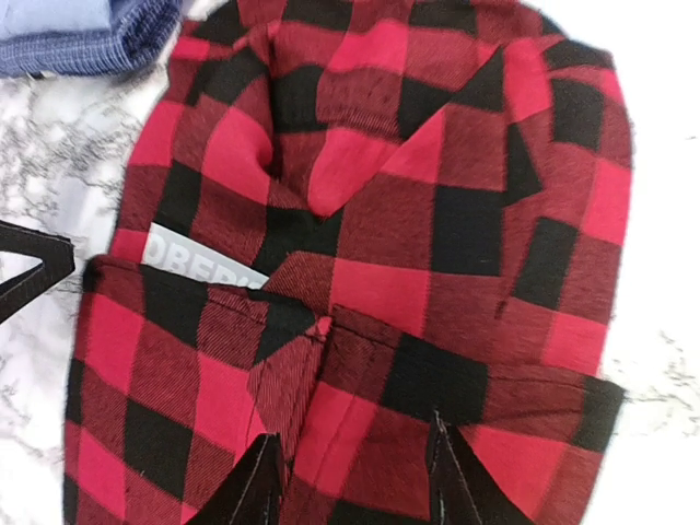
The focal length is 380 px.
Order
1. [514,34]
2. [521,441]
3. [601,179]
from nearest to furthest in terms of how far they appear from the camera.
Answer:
[521,441]
[601,179]
[514,34]

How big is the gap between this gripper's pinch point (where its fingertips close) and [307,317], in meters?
0.056

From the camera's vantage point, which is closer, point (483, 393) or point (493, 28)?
point (483, 393)

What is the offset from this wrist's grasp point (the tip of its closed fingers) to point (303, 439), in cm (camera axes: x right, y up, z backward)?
(-1.6, -1.8, -4.1)

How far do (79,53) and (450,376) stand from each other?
11.76 inches

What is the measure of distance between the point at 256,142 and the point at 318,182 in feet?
0.107

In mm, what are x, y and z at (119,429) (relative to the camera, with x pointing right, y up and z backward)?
(-109, -83, -150)

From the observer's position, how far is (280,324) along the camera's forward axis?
0.140m

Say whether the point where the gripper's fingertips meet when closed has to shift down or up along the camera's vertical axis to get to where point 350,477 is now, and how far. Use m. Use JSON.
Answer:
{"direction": "down", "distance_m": 0.032}

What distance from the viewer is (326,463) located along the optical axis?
131 millimetres

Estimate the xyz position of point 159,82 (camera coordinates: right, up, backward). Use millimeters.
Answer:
(-127, 123, -222)

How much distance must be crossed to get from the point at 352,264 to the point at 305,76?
95 mm

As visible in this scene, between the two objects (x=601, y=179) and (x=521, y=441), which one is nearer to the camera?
(x=521, y=441)

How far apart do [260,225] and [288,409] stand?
0.082 meters

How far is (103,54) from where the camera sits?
0.191 m

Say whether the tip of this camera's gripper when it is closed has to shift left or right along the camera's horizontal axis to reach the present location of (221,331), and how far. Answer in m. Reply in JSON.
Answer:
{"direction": "left", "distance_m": 0.049}

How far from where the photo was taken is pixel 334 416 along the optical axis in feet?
0.444

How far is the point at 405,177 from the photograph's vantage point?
154 mm

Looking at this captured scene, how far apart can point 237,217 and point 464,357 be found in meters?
0.116

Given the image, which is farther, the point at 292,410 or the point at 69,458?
the point at 69,458

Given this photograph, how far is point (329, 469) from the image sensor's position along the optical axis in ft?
0.429

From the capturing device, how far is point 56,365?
0.654ft

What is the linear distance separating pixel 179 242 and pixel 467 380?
147 mm

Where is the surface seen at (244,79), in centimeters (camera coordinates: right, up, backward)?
(-4.7, 8.7, -16.4)

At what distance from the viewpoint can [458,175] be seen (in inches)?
6.24

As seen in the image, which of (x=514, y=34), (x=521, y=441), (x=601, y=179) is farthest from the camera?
(x=514, y=34)

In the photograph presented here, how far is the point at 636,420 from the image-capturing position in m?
0.133
